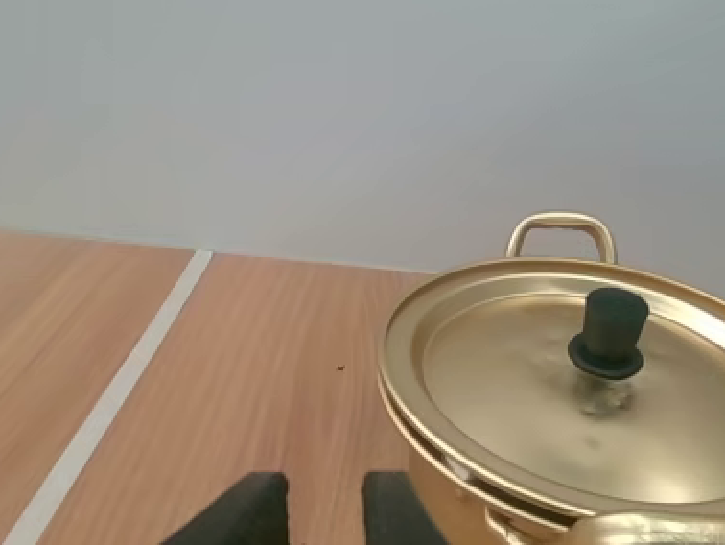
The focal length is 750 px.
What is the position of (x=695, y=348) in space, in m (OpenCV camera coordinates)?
(0.136, 0.031, 0.295)

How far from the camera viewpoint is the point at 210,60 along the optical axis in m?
0.442

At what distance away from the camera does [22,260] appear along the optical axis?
48.4 cm

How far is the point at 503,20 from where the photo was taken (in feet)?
1.340

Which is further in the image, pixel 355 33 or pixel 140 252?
pixel 140 252

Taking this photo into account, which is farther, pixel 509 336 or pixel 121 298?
pixel 121 298

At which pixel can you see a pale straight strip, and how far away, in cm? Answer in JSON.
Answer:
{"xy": [89, 436], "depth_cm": 33.7}

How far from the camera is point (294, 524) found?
295 mm

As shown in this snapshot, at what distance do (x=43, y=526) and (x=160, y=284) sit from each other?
0.647ft

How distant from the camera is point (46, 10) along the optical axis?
0.439 meters

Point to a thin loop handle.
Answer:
(561, 229)

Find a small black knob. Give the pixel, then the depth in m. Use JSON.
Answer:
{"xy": [608, 332], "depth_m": 0.260}

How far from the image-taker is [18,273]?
46.8cm

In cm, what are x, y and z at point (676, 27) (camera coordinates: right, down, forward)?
(16.9, -13.2, 39.8)

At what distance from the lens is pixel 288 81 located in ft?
1.449

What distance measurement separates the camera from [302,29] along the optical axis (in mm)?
426

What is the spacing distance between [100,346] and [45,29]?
0.188 m

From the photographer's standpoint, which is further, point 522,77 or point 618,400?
point 522,77

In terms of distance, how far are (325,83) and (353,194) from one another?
0.071 meters

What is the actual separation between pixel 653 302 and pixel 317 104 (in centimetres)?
22.6
